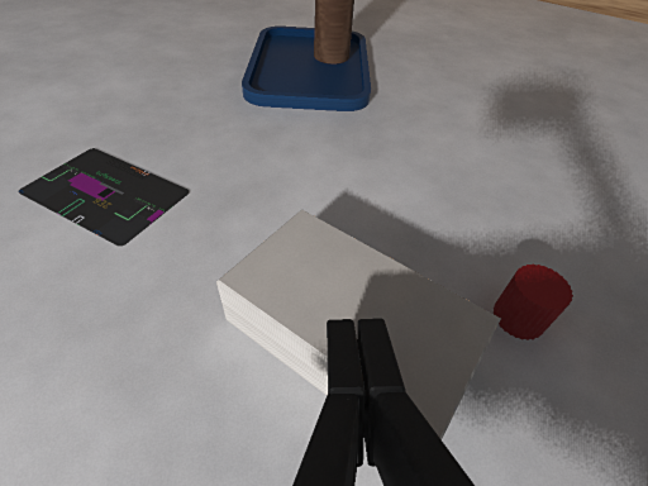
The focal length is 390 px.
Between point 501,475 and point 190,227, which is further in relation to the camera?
point 190,227

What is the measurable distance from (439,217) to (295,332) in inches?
5.14

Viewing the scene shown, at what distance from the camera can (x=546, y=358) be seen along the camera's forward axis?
0.17 metres

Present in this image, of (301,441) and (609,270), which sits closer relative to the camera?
(301,441)

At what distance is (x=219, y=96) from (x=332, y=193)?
5.81 inches

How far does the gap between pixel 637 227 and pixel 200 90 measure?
0.33 metres

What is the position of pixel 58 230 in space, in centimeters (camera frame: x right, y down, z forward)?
(-14.4, -0.7, 21.2)

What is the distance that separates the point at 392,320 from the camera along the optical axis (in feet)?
0.48

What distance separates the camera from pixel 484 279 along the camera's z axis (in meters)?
0.20

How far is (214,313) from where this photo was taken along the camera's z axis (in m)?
0.18

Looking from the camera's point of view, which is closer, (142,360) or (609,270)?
(142,360)

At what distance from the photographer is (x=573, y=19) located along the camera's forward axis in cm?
49.6

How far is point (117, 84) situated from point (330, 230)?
263 millimetres

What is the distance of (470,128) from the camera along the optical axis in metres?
0.30

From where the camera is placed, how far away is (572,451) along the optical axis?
0.15 meters

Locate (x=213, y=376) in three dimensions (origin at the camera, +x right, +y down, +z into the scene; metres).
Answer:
(-0.046, 0.055, 0.162)

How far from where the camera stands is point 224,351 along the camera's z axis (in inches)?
6.67
